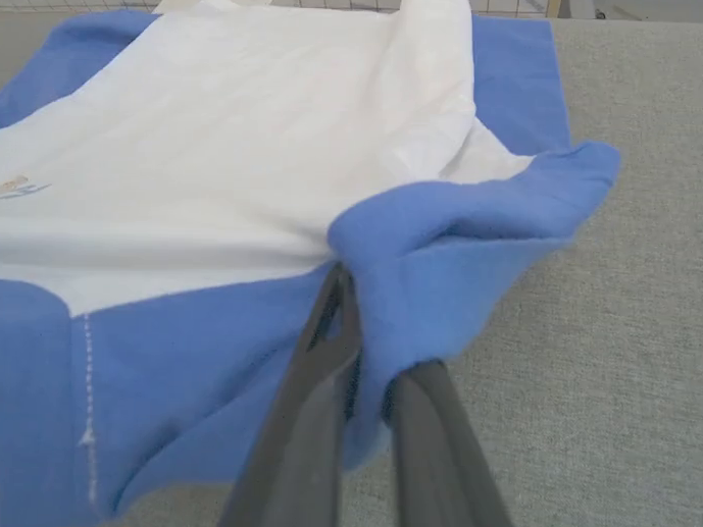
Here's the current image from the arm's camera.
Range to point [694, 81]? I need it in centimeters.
~30.3 cm
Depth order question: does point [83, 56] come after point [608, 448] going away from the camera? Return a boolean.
true
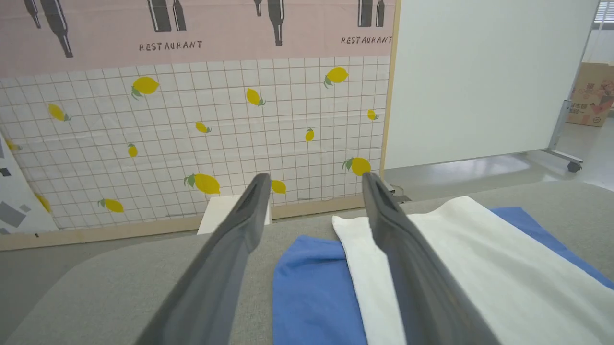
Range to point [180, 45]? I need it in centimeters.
~67.1 cm
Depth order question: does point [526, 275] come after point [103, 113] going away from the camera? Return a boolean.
false
